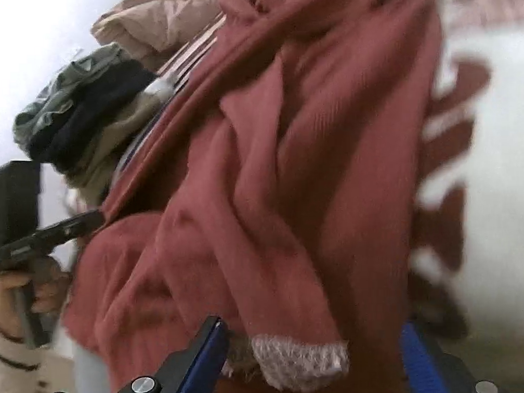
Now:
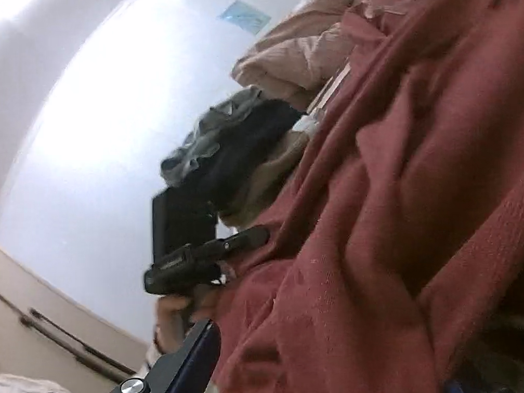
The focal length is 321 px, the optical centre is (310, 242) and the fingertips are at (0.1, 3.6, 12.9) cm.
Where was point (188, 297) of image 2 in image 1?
[30, 272]
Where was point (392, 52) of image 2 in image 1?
[265, 31]
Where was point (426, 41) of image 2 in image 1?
[300, 27]
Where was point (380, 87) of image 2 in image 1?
[246, 60]
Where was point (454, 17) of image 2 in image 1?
[333, 11]
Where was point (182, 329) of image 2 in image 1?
[23, 306]
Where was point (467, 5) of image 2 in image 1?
[348, 3]
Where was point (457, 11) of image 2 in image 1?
[337, 6]
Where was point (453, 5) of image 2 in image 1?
[335, 0]
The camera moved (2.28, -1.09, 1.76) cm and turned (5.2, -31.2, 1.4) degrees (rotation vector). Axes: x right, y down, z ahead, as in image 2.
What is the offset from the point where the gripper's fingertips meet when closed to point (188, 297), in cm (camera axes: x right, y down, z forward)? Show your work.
Match in image 1: (30, 272)
Lens distortion: too large to triangulate
Depth by eye ≈ 32.2 cm
Right of the camera ≈ -13.0 cm
Down from the camera ≈ 5.9 cm
Offset = (right, down, depth) - fingertips = (-13.0, 5.9, 32.2) - (0.1, 3.6, 12.9) = (-13.1, 2.3, 19.3) cm
Between the fingers? no
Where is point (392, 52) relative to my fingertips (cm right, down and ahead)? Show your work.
Match in image 1: (265, 31)
Lens distortion: too large to triangulate
Depth by eye ≈ 18.5 cm
Right of the camera ≈ 5.5 cm
Down from the camera ≈ -12.9 cm
Offset = (right, down, depth) - fingertips = (5.5, -12.9, 18.5) - (0.1, 3.6, 12.9) = (5.4, -16.5, 5.6) cm
Between the fingers? no
